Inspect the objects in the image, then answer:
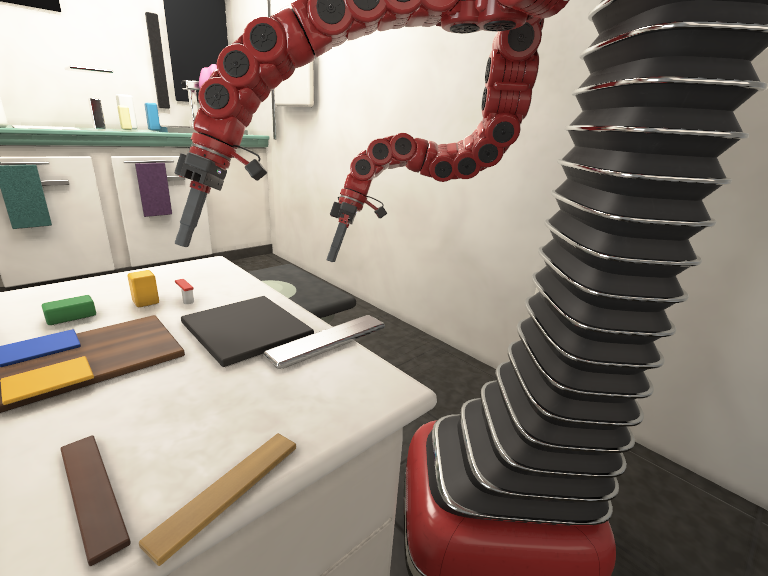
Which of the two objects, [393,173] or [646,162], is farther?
[393,173]

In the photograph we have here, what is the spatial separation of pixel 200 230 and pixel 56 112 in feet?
3.830

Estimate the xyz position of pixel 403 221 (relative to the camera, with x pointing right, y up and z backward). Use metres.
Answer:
(0.110, 0.376, -2.263)

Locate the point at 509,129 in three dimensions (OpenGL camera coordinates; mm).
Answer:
(288, 364, -920)

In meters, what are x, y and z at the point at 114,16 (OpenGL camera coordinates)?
(-1.859, 1.873, -2.763)

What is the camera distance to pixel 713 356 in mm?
1339

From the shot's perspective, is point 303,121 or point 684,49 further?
point 303,121

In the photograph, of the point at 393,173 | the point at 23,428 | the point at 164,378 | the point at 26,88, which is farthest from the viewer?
the point at 26,88

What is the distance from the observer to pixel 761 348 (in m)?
1.244

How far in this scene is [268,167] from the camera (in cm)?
325.3

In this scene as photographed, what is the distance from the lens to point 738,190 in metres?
1.203

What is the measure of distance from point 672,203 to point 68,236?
305.8 centimetres

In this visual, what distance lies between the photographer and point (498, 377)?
108.9 centimetres

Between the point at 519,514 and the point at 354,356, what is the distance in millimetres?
631

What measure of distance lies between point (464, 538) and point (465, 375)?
41.28 inches

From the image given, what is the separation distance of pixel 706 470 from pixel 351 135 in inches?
90.54

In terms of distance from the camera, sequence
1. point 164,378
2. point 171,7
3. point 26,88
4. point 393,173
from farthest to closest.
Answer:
point 171,7, point 26,88, point 393,173, point 164,378

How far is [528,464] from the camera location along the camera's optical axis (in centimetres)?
89.7

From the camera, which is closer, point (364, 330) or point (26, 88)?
point (364, 330)

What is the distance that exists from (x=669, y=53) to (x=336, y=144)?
2.147 m

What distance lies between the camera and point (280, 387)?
556 mm

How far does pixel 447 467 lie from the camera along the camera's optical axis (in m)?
1.050

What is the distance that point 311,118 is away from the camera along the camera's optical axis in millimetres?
2685
